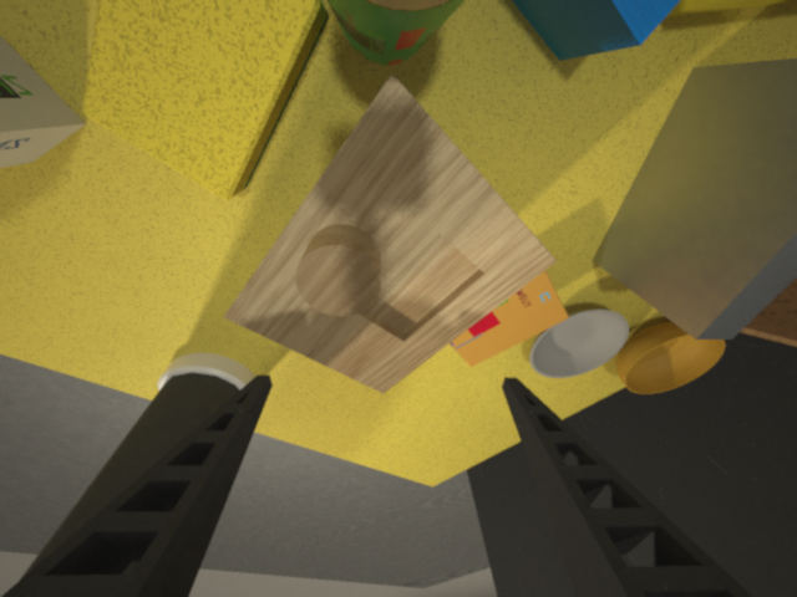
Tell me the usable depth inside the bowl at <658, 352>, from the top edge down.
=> 0.030 m
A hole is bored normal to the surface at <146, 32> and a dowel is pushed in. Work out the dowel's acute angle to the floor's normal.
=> 0 deg
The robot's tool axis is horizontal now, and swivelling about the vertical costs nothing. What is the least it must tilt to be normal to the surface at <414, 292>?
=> 90 deg
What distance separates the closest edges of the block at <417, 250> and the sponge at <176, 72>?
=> 0.034 m
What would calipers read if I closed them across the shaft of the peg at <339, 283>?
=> 0.038 m
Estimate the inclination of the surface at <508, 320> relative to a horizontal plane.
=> 0 deg
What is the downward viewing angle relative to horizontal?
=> 54 deg
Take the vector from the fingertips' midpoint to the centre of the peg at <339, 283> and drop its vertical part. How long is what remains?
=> 0.026 m
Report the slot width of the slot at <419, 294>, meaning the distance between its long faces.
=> 0.037 m
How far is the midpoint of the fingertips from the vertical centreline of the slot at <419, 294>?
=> 0.022 m
